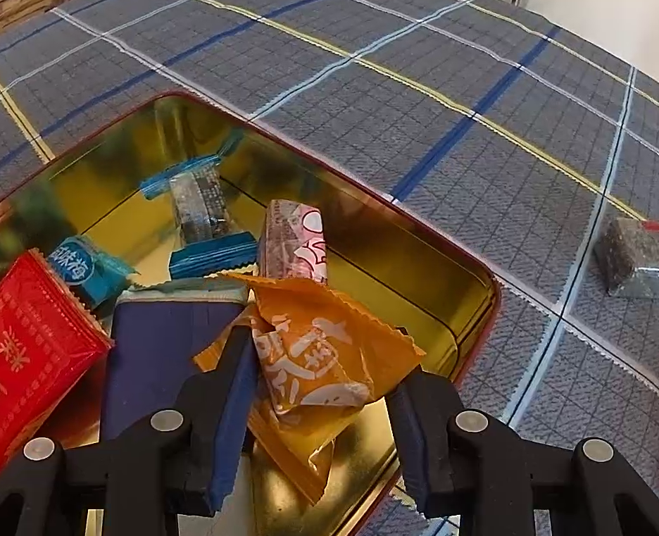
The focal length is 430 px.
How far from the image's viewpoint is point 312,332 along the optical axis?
0.108m

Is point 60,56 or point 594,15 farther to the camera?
point 594,15

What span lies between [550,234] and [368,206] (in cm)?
12.1

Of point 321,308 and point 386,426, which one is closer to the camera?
point 321,308

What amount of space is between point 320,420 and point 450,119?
0.224m

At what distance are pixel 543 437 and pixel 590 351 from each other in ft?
0.170

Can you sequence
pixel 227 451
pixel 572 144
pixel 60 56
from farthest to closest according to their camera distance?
pixel 60 56
pixel 572 144
pixel 227 451

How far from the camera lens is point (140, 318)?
0.153 m

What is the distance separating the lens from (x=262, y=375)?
4.34 inches

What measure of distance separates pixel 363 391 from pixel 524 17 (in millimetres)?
483

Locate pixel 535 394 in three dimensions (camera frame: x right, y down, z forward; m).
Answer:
(0.088, 0.056, 0.167)

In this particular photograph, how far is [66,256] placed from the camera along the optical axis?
154 millimetres

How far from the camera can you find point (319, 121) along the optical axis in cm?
25.4

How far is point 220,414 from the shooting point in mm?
83

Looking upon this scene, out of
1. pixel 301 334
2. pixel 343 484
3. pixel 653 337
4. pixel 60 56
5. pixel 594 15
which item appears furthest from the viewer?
pixel 594 15

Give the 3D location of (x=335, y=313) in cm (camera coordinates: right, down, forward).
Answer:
(0.2, 1.2, 10.9)

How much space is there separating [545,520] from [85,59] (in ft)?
1.405

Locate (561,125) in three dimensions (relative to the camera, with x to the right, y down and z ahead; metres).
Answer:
(0.174, -0.102, 0.277)

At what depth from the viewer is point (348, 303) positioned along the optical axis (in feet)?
0.355

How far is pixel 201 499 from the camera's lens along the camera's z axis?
6.7 centimetres

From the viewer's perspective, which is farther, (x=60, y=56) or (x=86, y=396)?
(x=60, y=56)

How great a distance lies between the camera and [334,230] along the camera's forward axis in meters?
0.186

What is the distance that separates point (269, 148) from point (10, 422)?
0.152 m
